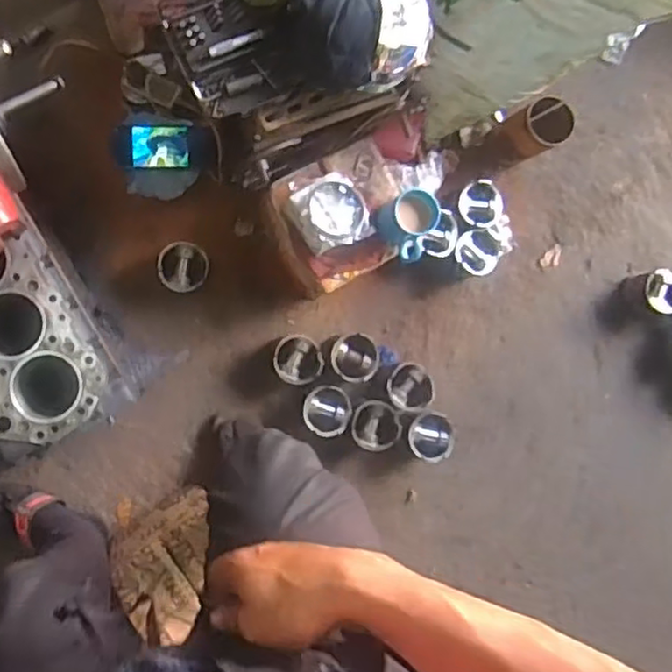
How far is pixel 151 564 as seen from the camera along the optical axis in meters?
1.09

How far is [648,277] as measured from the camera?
1536mm

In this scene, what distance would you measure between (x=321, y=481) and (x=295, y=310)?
0.66 metres

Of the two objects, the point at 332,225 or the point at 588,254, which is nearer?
the point at 332,225

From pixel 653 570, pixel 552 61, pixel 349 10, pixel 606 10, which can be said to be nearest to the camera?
pixel 349 10

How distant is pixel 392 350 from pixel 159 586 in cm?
64.4

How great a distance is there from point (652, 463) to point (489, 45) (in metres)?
0.95

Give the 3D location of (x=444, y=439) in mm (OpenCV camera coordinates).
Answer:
(201, 196, 1369)

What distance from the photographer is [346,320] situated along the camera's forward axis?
139.1cm

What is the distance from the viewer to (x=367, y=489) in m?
1.33

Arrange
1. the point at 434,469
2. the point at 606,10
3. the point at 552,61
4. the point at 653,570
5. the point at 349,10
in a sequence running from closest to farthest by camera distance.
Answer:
the point at 349,10 → the point at 606,10 → the point at 552,61 → the point at 434,469 → the point at 653,570

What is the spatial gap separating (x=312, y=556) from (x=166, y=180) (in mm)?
797

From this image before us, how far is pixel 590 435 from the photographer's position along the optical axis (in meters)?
1.53

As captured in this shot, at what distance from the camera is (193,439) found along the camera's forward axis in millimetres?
1288

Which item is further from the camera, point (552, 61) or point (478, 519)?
point (478, 519)

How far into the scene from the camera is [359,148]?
121.1 centimetres

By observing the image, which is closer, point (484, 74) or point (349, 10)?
point (349, 10)

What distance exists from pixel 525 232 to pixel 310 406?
637mm

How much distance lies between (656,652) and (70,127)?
161.4 cm

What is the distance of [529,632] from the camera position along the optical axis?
1.365ft

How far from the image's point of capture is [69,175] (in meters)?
1.25

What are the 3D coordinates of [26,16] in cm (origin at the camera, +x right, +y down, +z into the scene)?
(-59.7, -62.0, 115.8)

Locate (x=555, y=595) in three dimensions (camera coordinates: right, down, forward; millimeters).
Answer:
(423, 512, 1472)
